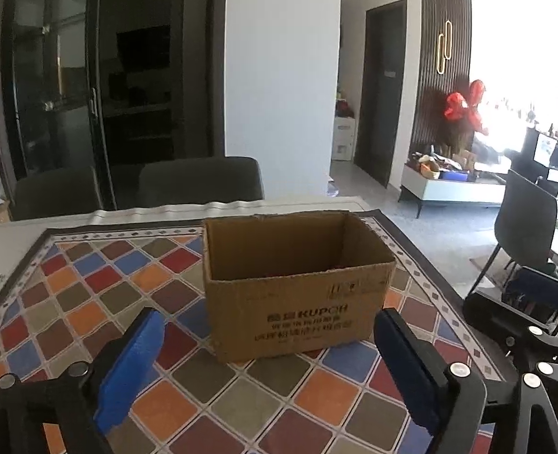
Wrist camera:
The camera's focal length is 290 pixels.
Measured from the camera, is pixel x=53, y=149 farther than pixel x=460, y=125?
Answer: no
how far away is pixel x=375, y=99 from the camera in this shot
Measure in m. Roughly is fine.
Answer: 3.2
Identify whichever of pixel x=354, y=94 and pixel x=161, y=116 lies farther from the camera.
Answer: pixel x=354, y=94
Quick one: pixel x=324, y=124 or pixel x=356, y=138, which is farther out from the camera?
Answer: pixel x=356, y=138
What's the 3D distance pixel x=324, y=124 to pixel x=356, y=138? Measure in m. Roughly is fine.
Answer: 2.4
